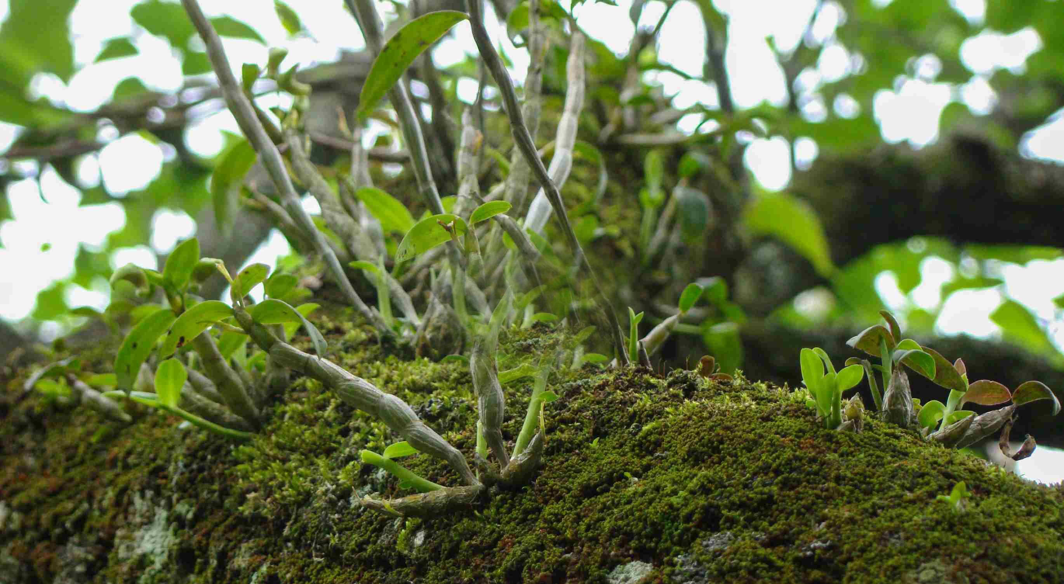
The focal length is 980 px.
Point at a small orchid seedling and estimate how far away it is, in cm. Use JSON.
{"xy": [890, 368], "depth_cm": 31.8}
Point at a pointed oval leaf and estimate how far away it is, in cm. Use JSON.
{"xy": [403, 54], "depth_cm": 35.5}
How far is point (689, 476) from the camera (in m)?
0.301
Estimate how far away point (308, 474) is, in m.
0.382
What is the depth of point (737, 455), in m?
0.303
